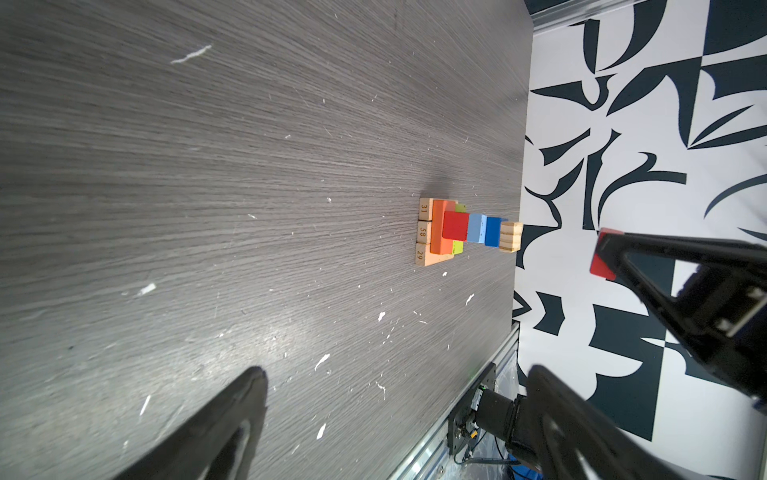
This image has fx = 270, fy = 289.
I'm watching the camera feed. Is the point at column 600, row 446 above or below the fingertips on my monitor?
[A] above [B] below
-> [B]
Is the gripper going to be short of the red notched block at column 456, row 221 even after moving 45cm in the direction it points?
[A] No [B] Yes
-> [A]
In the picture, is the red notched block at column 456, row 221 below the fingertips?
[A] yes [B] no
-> [B]
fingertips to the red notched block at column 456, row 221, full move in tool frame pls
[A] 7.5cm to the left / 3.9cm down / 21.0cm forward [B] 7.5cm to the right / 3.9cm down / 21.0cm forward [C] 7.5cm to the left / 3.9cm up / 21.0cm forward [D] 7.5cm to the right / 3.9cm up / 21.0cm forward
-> [B]
